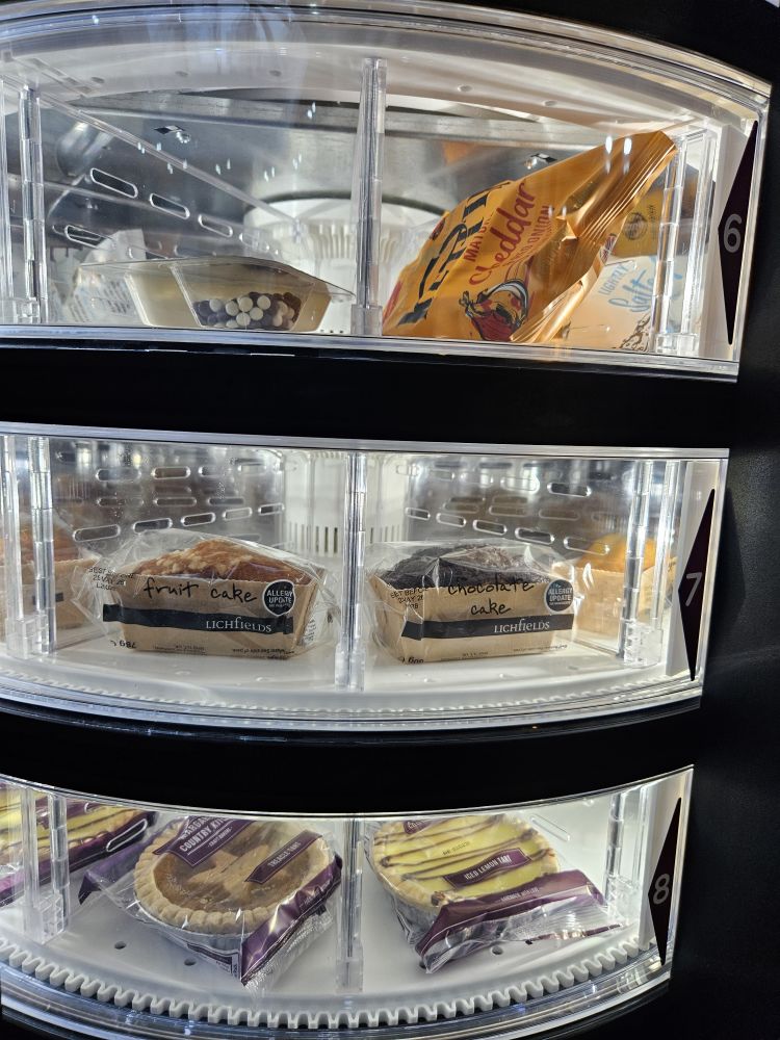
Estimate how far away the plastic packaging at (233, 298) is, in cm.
35.9
